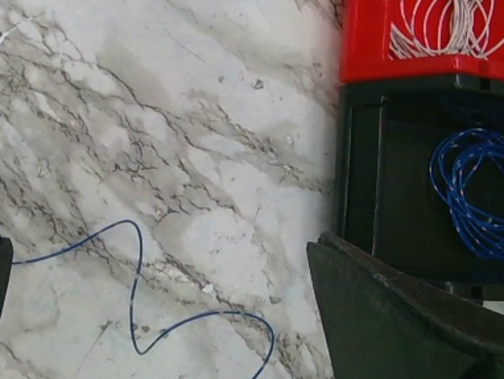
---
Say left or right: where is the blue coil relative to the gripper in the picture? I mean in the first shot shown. Right.
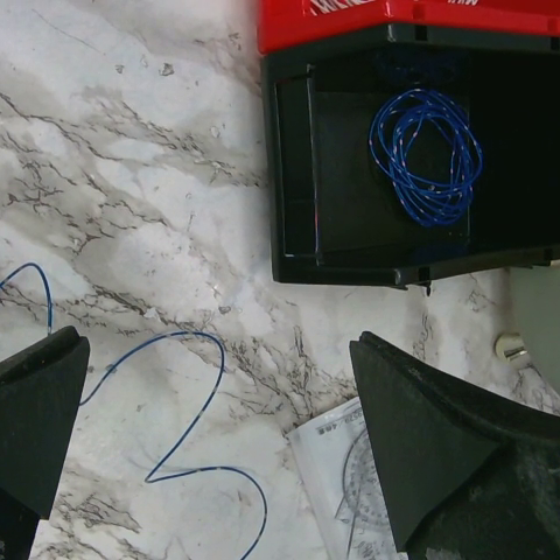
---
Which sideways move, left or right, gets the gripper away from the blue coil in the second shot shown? Left.
